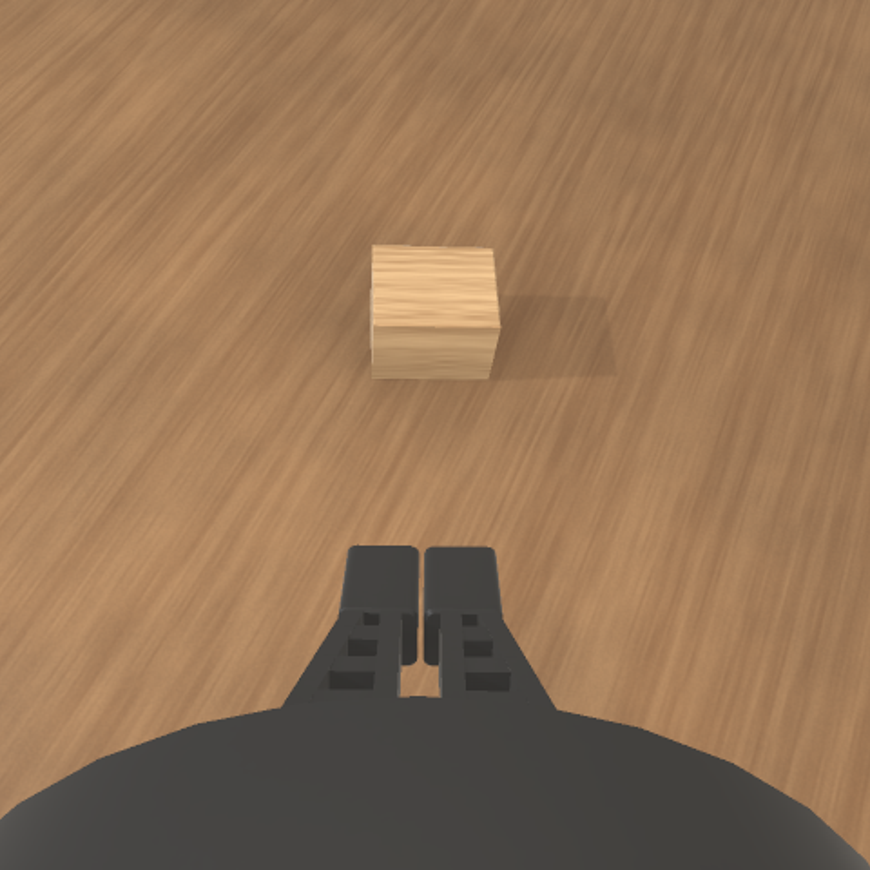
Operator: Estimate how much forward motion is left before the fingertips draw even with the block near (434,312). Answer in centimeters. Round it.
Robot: 12
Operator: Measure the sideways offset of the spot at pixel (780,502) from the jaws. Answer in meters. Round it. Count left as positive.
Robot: -0.10
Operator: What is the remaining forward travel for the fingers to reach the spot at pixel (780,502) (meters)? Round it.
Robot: 0.10
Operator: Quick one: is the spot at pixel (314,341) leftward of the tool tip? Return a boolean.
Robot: True
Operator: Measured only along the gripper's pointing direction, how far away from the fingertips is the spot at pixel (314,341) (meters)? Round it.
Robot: 0.13
